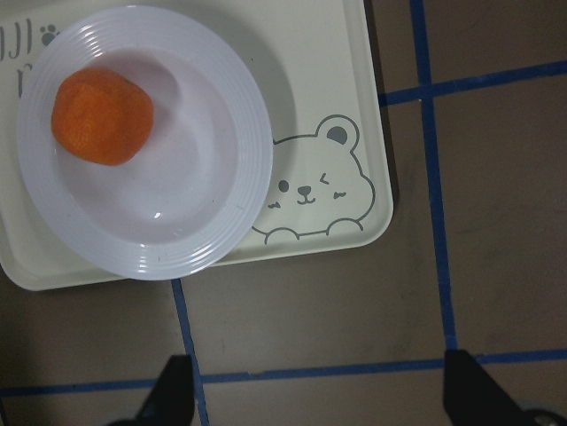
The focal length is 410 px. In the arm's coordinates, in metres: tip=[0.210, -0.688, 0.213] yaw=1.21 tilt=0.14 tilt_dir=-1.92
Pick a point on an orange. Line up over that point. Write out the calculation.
Orange: pixel (103, 114)
Spot straight below the gripper: (333, 251)
Gap right in the picture ≈ -0.167 m
Gap up in the picture ≈ 0.115 m
Picture right, in the arm's axes = (cos(yaw), sin(yaw)) = (cos(1.21), sin(1.21)) = (0.353, 0.936)
Picture up, in the arm's axes = (-sin(yaw), cos(yaw)) = (-0.936, 0.353)
Move = gap right × picture right + gap up × picture up = -0.167 × (0.353, 0.936) + 0.115 × (-0.936, 0.353) = (-0.167, -0.116) m
Target = tip + move = (0.210, -0.688) + (-0.167, -0.116) = (0.043, -0.804) m
Distance to move = √((-0.167)² + (-0.116)²) = 0.203 m
Already lined up (within 0.02 m)? 0.203 ≥ 0.02, so no
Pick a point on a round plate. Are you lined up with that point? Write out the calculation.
Round plate: pixel (158, 216)
Spot straight below the gripper: (333, 251)
Gap right in the picture ≈ -0.160 m
Gap up in the picture ≈ 0.031 m
Picture right, in the arm's axes = (cos(yaw), sin(yaw)) = (cos(1.21), sin(1.21)) = (0.353, 0.936)
Picture up, in the arm's axes = (-sin(yaw), cos(yaw)) = (-0.936, 0.353)
Move = gap right × picture right + gap up × picture up = -0.160 × (0.353, 0.936) + 0.031 × (-0.936, 0.353) = (-0.085, -0.139) m
Target = tip + move = (0.210, -0.688) + (-0.085, -0.139) = (0.125, -0.827) m
Distance to move = √((-0.085)² + (-0.139)²) = 0.163 m
Lined up (within 0.02 m)? 0.163 ≥ 0.02, so no
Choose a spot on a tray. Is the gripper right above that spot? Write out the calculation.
Tray: pixel (307, 58)
Spot straight below the gripper: (333, 251)
Gap right in the picture ≈ -0.019 m
Gap up in the picture ≈ 0.162 m
Picture right, in the arm's axes = (cos(yaw), sin(yaw)) = (cos(1.21), sin(1.21)) = (0.353, 0.936)
Picture up, in the arm's axes = (-sin(yaw), cos(yaw)) = (-0.936, 0.353)
Move = gap right × picture right + gap up × picture up = -0.019 × (0.353, 0.936) + 0.162 × (-0.936, 0.353) = (-0.158, 0.039) m
Target = tip + move = (0.210, -0.688) + (-0.158, 0.039) = (0.052, -0.649) m
Distance to move = √((-0.158)² + 0.039²) = 0.163 m
Lined up (within 0.02 m)? 0.163 ≥ 0.02, so no
